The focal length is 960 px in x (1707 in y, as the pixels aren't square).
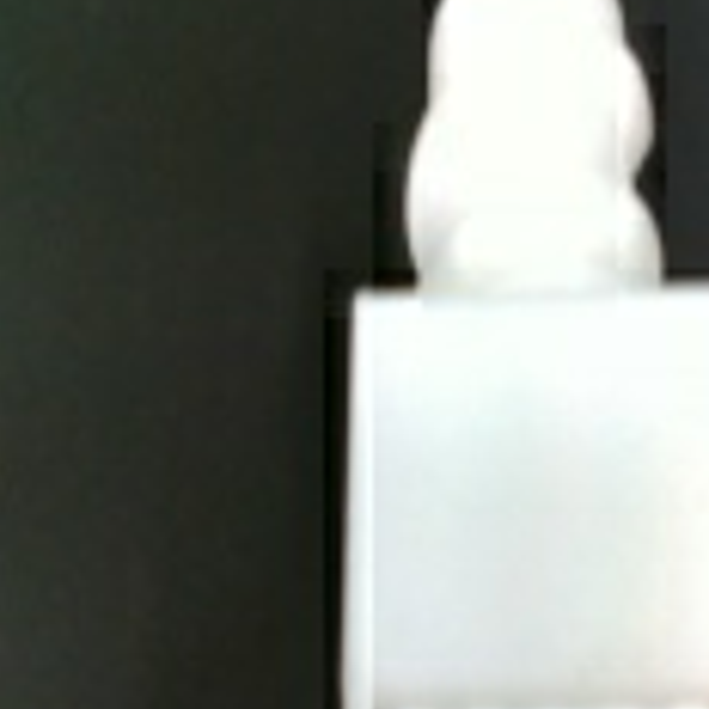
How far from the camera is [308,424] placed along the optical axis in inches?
4.39

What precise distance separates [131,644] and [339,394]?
2.7 centimetres

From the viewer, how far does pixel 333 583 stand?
0.346ft

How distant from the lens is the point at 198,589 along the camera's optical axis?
10.7 cm

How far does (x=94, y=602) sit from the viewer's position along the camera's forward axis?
109mm

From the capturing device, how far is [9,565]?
111mm

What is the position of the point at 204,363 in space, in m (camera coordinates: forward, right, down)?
(0.116, -0.017, 0.001)

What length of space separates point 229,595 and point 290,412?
1.4 centimetres

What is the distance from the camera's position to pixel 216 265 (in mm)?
119

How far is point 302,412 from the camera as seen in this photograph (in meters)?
0.11

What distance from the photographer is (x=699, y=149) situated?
116 mm

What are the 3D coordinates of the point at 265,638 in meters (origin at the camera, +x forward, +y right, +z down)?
(0.105, -0.009, 0.017)

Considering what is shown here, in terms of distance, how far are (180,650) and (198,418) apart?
1.6 centimetres

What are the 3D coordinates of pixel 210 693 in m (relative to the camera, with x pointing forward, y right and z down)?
(0.104, -0.015, 0.020)

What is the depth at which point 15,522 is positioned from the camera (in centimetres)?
11.3
